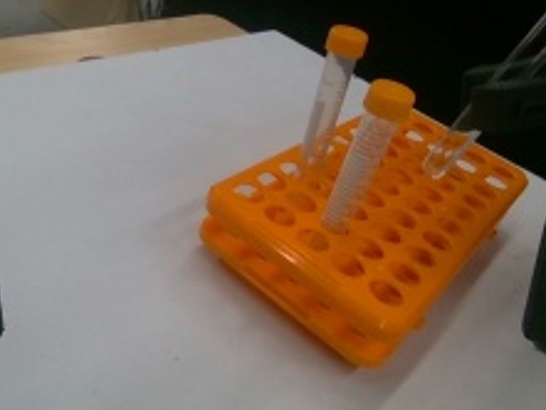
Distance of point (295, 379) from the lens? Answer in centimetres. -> 27.1 cm
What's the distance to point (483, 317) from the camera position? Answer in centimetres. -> 35.7 cm
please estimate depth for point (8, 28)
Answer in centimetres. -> 195.2 cm
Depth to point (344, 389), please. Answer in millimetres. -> 277 mm
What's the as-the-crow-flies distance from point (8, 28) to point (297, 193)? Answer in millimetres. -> 2043 mm
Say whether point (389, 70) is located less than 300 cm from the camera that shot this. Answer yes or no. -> Yes
